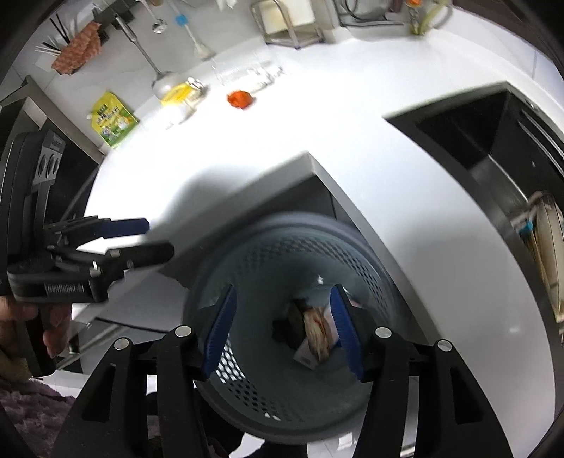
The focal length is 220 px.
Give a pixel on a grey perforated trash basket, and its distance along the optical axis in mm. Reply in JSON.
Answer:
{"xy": [356, 247], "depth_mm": 222}

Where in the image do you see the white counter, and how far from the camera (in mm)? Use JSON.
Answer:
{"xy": [289, 141], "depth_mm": 218}

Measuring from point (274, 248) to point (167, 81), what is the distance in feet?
1.876

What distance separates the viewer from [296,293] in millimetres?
465

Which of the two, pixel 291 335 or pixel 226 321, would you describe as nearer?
pixel 226 321

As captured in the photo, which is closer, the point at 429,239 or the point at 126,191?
the point at 429,239

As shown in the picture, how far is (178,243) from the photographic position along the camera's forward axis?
0.766 feet

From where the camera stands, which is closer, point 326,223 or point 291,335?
point 326,223

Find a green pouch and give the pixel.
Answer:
[113,120]

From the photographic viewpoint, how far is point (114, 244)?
25.7 centimetres

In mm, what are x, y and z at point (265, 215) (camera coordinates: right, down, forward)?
(-22, -32, 273)

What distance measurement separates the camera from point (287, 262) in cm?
35.4

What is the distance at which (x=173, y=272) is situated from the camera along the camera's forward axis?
303 mm

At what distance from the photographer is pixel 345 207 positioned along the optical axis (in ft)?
0.644

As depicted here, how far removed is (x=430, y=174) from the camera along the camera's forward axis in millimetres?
152

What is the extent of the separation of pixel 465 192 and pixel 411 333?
137 millimetres

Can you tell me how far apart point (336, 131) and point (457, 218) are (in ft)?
0.484

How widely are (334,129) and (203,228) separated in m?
0.181

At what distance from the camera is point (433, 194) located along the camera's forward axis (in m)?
0.145

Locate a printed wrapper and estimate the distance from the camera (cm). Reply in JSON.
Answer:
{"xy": [319, 333], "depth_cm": 38.4}

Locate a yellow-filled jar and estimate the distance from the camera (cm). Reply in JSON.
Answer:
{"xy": [183, 92], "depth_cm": 32.9}

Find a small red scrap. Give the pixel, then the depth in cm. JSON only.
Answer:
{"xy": [240, 99], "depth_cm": 27.1}

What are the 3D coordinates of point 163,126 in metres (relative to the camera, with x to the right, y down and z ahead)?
(-0.268, -0.255, 0.383)
